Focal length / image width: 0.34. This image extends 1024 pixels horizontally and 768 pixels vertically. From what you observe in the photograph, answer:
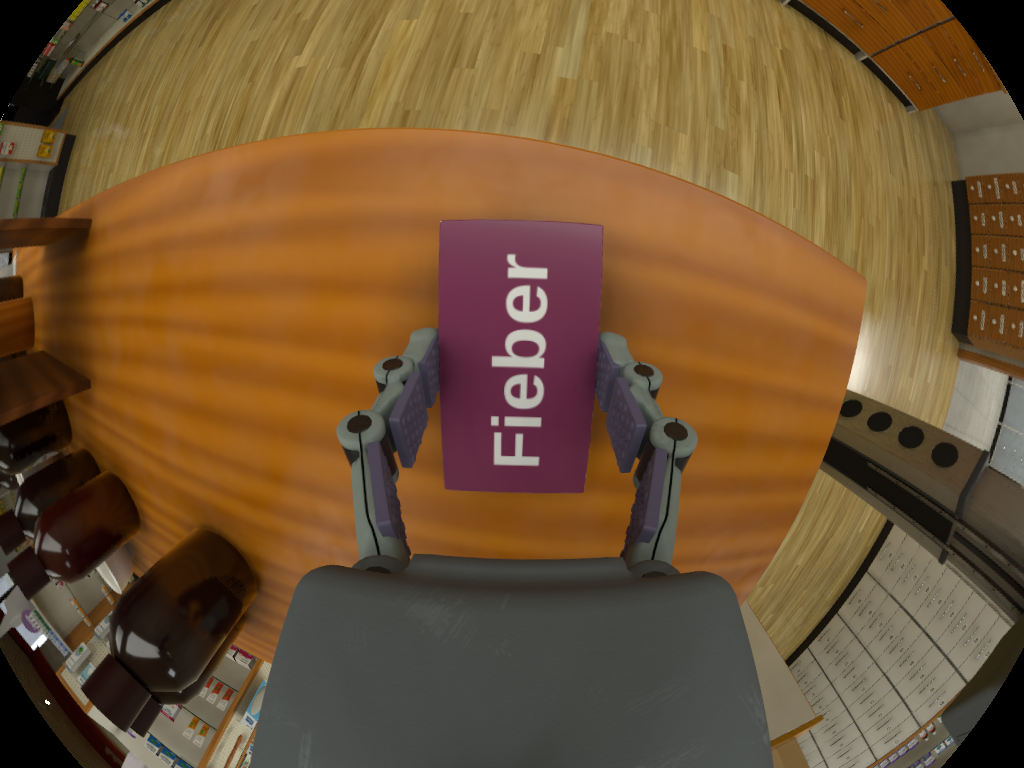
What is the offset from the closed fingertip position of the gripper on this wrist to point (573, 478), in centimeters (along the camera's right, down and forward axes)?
(2.6, 4.9, 1.4)

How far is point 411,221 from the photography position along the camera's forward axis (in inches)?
6.36

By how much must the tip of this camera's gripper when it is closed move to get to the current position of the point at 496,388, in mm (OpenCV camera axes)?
(-9, 8, 4)

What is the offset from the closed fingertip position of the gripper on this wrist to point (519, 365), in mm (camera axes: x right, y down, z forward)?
(1, -2, 2)

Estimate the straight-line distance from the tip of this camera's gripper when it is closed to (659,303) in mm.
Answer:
90

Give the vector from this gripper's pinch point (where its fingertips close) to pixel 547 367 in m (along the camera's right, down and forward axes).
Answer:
(0.012, -0.001, 0.002)

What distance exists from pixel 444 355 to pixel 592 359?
6.1 centimetres

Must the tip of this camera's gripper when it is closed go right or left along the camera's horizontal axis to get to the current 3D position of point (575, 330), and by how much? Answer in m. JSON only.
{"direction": "right", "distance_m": 0.023}

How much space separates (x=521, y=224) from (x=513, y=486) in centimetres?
11.4

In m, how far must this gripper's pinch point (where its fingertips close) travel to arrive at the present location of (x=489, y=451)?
0.04

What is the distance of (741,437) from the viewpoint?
189mm

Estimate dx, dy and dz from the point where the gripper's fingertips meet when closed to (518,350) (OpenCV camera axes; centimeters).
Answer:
(0.0, -0.8, 0.0)

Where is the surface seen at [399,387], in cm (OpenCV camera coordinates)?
(-3.7, 0.1, 10.9)

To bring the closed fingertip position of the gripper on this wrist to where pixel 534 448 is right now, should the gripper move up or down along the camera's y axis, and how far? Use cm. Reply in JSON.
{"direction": "down", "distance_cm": 3.4}

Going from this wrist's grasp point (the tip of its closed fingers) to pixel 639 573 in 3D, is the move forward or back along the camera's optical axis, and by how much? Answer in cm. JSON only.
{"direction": "back", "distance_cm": 8.1}

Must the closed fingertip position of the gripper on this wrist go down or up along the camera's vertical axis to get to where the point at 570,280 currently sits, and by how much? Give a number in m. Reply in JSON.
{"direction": "up", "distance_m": 0.035}

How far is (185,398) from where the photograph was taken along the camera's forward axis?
188 mm

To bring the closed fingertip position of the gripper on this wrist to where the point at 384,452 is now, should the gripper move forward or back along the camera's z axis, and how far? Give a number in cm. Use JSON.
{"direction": "back", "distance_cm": 4.4}

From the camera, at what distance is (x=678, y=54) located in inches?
30.22

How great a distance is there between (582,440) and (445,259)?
96 millimetres
